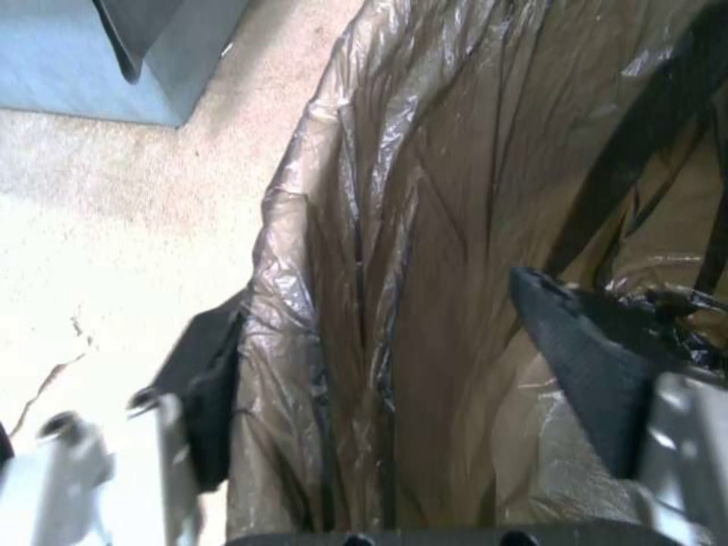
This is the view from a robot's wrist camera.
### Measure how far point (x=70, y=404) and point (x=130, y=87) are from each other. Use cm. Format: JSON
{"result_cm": 29.5}

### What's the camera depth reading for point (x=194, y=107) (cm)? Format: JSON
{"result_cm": 52.7}

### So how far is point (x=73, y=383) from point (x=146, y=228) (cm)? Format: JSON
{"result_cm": 15.0}

